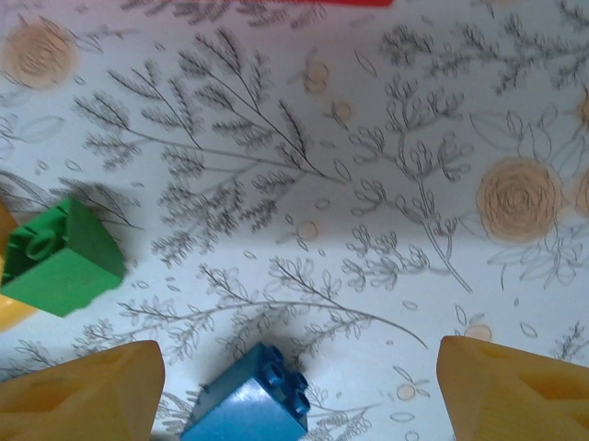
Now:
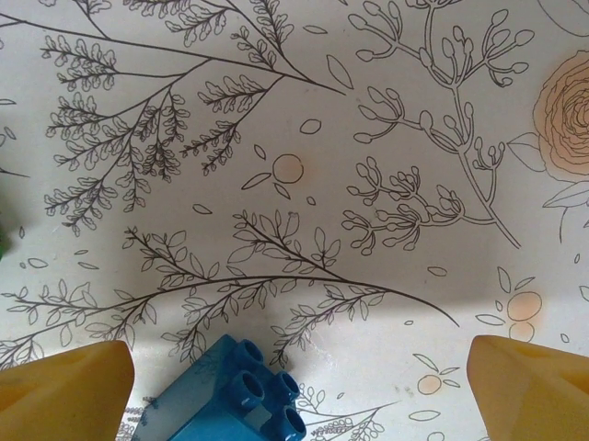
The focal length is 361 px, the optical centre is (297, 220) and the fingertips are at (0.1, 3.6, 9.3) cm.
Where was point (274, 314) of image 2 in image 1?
[293, 329]
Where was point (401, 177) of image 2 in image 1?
[383, 239]
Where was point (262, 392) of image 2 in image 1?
[282, 377]
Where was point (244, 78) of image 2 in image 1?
[281, 173]
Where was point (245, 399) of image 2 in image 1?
[272, 379]
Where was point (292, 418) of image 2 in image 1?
[302, 398]
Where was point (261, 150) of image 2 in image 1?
[290, 218]
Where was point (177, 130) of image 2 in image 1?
[237, 204]
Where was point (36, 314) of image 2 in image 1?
[137, 319]
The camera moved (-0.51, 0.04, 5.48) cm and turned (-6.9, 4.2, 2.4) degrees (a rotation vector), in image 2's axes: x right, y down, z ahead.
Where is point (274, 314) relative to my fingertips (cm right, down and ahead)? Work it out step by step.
Same point in image 1: (293, 329)
Lens distortion: small
With the camera's turn undone = (293, 329) rotated by (6.9, -4.2, -2.4) degrees = (270, 284)
Shift in y = 284 - 314 = -30 px
Pixels from centre = 284 - 220 = 64 px
Depth = (focal length × move down - pixels from centre × move ahead) / shift = (361 × 0.04 - 64 × 5.48) / (-30) = (14.44 - 350.72) / (-30) = -336.28 / (-30) = 11.2 cm
Right of the camera = (x - centre x) × depth / focal length = (274 - 297) × 11.2 / 361 = -0.7 cm
Down from the camera = (y - centre y) × depth / focal length = (314 - 220) × 11.2 / 361 = 2.9 cm
From the fingertips = (right, down, depth) - fingertips = (-0.7, 2.9, 11.2) - (0.1, 3.6, 9.3) = (-0.8, -0.7, 1.9) cm
Would closing now pinch that exact spot? no
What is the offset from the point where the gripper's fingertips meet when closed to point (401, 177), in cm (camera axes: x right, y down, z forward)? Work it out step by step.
Same point in image 1: (383, 239)
Lens distortion: small
With the camera's turn undone = (383, 239) rotated by (6.9, -4.2, -2.4) degrees = (355, 192)
Shift in x = 355 - 401 = -46 px
Pixels from centre = 355 - 297 = 58 px
Depth = (focal length × move right - pixels from centre × move ahead) / shift = (361 × (-0.51) - 58 × 5.48) / (-46) = (-184.11 - 317.84) / (-46) = -501.95 / (-46) = 10.9 cm
Right of the camera = (x - centre x) × depth / focal length = (401 - 297) × 10.9 / 361 = 3.1 cm
Down from the camera = (y - centre y) × depth / focal length = (177 - 220) × 10.9 / 361 = -1.3 cm
From the fingertips = (right, down, depth) - fingertips = (3.1, -1.3, 10.9) - (0.1, 3.6, 9.3) = (3.0, -4.9, 1.6) cm
Would closing now pinch that exact spot? no
